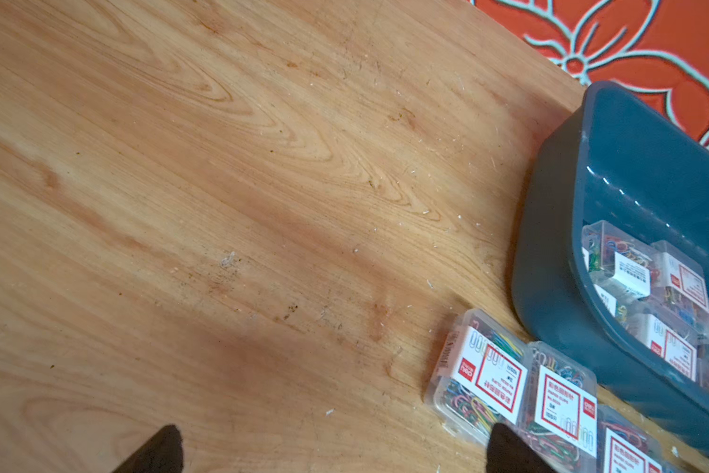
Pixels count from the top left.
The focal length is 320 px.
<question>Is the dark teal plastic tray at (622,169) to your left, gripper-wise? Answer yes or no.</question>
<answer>no</answer>
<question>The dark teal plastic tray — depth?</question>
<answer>32.9 centimeters</answer>
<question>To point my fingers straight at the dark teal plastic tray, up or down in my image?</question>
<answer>up</answer>
